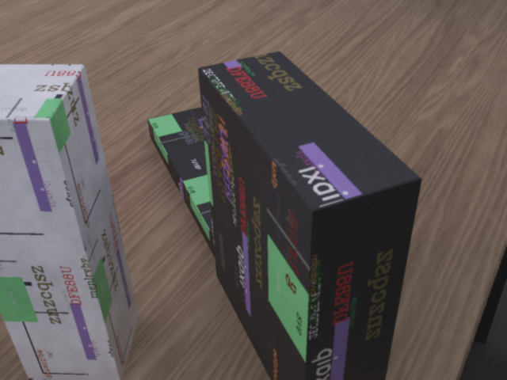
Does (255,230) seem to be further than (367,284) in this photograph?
Yes

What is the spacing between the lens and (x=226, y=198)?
0.413m

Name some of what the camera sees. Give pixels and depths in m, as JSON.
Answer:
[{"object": "box", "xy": [304, 221], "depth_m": 0.287}]

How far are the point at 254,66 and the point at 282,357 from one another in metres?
0.192

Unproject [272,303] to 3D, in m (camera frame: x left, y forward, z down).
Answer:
(-0.012, 0.374, 0.072)

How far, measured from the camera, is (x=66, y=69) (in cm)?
34.1

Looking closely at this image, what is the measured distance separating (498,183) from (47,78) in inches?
18.30

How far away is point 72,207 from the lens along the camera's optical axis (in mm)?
331

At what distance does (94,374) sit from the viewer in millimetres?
426

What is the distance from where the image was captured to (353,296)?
32.5 centimetres

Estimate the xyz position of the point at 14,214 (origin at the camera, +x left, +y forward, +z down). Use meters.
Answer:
(0.136, 0.337, 0.014)

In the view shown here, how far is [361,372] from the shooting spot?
14.75 inches

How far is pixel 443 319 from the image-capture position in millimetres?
472

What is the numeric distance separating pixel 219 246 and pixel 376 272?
178 mm

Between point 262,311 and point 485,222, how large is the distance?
0.892 ft

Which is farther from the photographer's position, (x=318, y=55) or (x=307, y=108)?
(x=318, y=55)

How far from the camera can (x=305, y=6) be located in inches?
40.21

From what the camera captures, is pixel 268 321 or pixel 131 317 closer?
pixel 268 321
